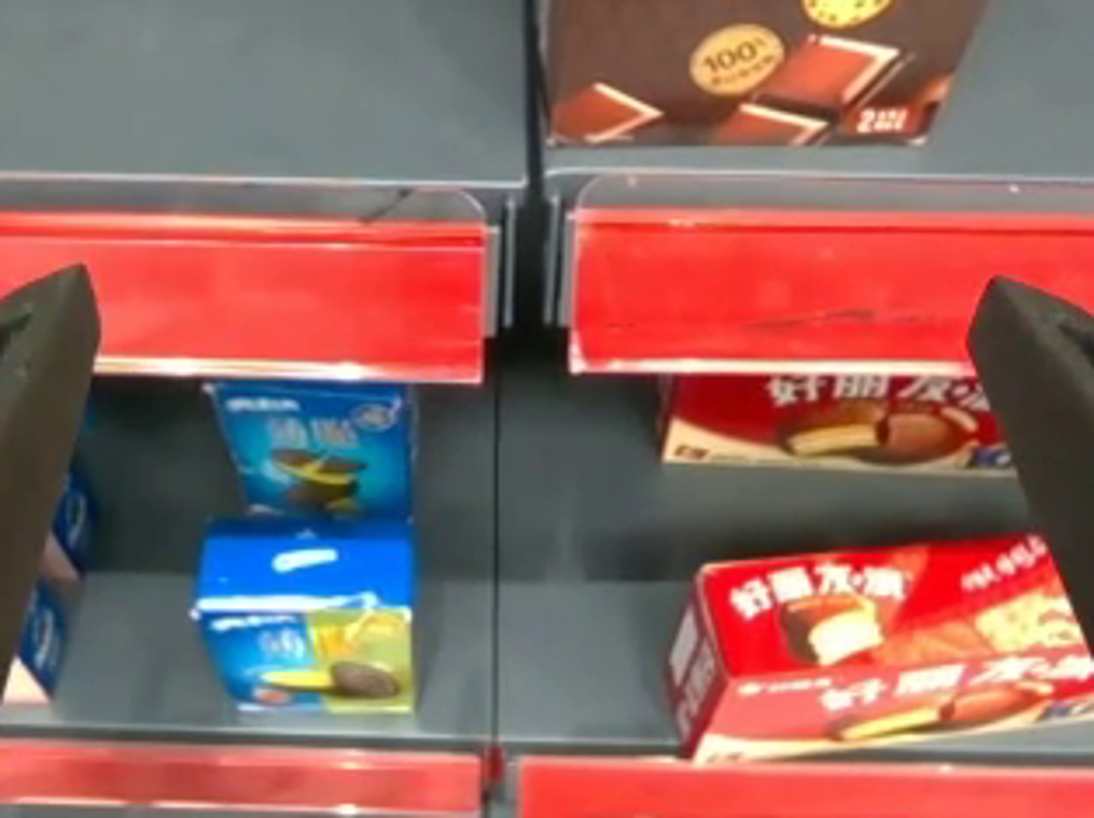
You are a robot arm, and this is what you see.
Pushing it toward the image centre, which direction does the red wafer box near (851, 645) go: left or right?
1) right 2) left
2)
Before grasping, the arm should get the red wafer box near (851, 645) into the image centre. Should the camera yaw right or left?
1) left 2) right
2)
